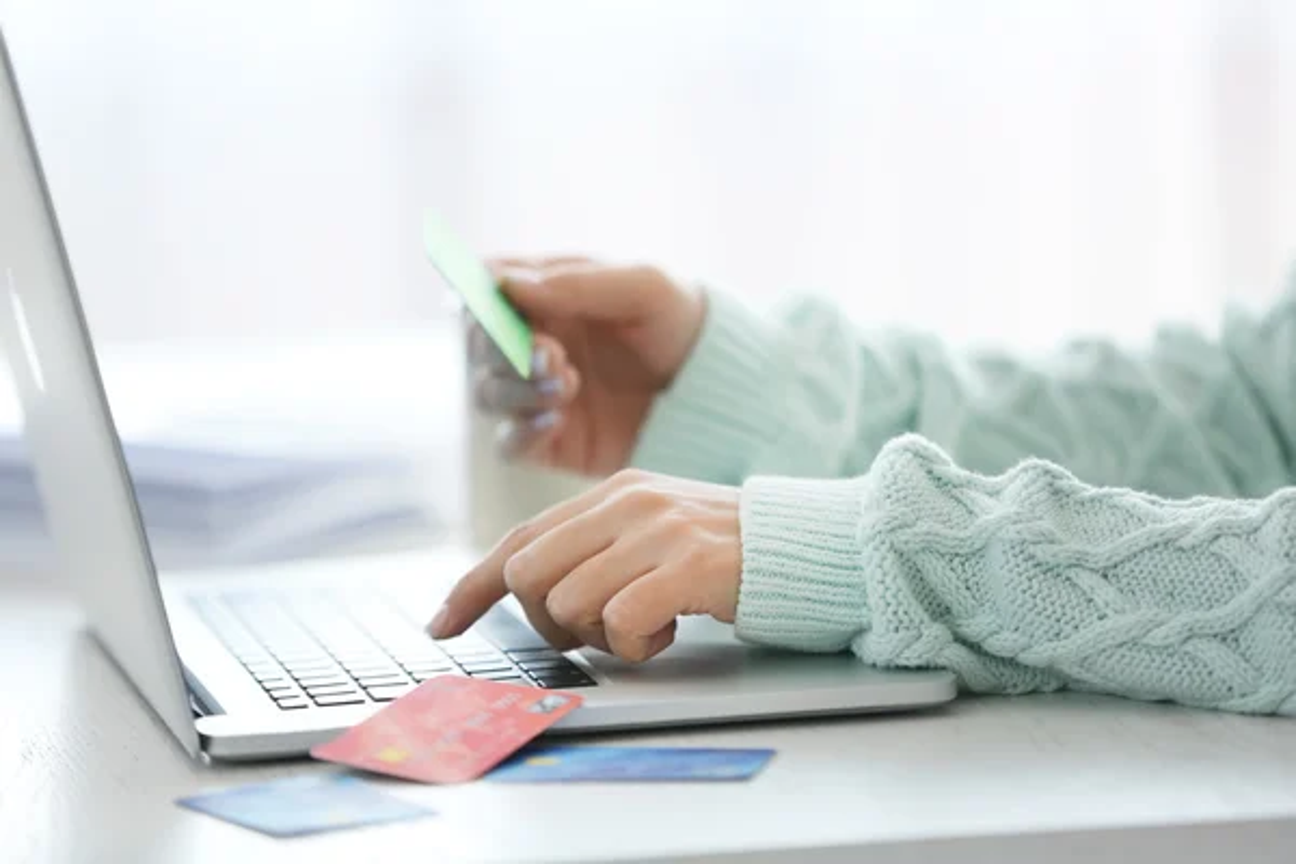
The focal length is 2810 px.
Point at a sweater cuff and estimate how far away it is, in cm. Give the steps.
Pixel: (716, 400)
Edges: (683, 476), (752, 314)
Span in the image = sqrt((752 - 683)**2 + (476 - 314)**2) = 176 px
Real span ~ 8.3 cm
Depth = focal length * real span / span in the image = 2810 * 8.3 / 176 = 132.5 cm
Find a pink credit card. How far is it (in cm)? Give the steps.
Pixel: (448, 729)
Edges: (312, 754), (579, 700)
Span in the image = sqrt((579 - 312)**2 + (754 - 700)**2) = 272 px
Real span ~ 8.6 cm
Depth = focal length * real span / span in the image = 2810 * 8.6 / 272 = 88.8 cm
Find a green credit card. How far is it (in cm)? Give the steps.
Pixel: (480, 294)
Edges: (424, 219), (530, 376)
Span in the image = sqrt((530 - 424)**2 + (376 - 219)**2) = 189 px
Real span ~ 8.0 cm
Depth = focal length * real span / span in the image = 2810 * 8.0 / 189 = 118.9 cm
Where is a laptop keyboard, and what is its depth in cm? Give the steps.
Pixel: (361, 649)
Edges: (197, 610), (595, 683)
Span in the image = sqrt((595 - 197)**2 + (683 - 610)**2) = 405 px
Real span ~ 14.4 cm
Depth = focal length * real span / span in the image = 2810 * 14.4 / 405 = 99.9 cm
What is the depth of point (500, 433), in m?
1.37
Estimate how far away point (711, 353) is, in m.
1.32
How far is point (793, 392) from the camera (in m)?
1.31
